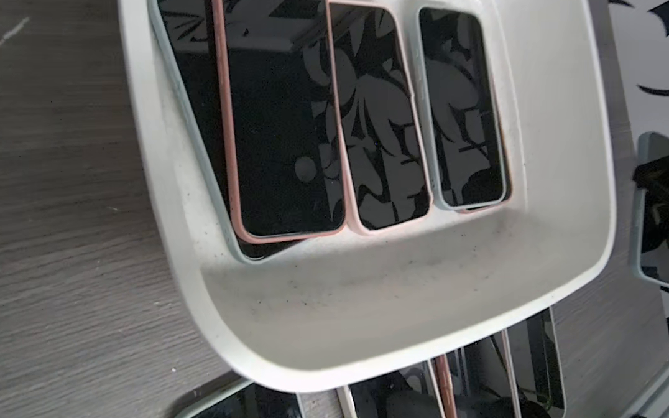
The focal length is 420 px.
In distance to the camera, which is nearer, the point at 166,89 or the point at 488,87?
the point at 166,89

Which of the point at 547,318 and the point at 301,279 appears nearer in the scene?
the point at 301,279

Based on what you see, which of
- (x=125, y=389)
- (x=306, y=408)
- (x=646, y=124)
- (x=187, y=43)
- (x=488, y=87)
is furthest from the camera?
(x=646, y=124)

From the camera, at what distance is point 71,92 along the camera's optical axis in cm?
19.4

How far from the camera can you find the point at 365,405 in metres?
0.266

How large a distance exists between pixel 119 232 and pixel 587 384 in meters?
0.468

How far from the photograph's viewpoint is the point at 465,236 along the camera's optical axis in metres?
0.350

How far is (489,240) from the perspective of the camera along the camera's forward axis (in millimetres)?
363

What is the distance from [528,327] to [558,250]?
8.4 cm

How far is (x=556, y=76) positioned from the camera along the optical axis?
360 mm

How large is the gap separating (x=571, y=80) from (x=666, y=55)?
1.202 ft

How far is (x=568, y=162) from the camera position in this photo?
14.27 inches

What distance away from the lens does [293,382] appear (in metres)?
0.160

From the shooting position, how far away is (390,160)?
0.291 m

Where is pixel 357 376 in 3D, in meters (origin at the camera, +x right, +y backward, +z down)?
(0.010, -0.178, 0.068)

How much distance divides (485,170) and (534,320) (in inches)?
5.67

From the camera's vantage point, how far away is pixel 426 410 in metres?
0.295

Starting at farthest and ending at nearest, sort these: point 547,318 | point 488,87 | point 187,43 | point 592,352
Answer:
point 592,352, point 547,318, point 488,87, point 187,43

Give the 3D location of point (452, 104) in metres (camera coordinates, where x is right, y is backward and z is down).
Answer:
(0.090, -0.332, -0.075)

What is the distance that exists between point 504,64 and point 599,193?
0.130 metres

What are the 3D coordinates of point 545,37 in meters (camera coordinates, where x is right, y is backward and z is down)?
(0.174, -0.361, -0.133)

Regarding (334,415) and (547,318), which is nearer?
(334,415)

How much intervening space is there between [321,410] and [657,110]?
2.069 ft
